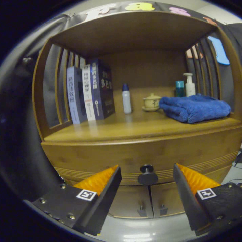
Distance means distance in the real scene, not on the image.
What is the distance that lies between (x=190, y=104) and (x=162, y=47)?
16.93 inches

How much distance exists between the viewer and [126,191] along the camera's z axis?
219mm

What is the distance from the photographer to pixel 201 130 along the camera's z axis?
180 mm

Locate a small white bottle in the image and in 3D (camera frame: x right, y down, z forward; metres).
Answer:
(127, 98), at (0.022, -0.101, 0.429)

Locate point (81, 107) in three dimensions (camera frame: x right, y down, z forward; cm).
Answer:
(-15.6, -6.1, 40.9)

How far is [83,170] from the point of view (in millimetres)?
229

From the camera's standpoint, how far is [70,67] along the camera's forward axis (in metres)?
0.348

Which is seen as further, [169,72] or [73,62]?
[169,72]

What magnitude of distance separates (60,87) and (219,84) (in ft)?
1.772

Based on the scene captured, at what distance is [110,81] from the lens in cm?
50.1

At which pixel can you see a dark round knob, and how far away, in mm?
(147, 174), 161 mm

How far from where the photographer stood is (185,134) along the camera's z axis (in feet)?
0.603

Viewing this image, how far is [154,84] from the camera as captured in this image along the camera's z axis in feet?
1.606

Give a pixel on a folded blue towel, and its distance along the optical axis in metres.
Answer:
[195,107], 0.198 metres

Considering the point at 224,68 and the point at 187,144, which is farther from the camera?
the point at 224,68

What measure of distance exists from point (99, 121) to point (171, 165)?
27.7 centimetres

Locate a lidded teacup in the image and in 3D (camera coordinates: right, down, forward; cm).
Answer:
(152,102), at (11.5, -8.3, 39.9)

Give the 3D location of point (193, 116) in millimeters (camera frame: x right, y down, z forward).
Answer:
(152, -12, 196)

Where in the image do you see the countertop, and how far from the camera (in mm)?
[132, 129], 242 mm

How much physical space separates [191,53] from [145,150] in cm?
53.8

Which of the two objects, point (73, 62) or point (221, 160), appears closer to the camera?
point (221, 160)

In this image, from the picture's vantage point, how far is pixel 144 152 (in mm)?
192
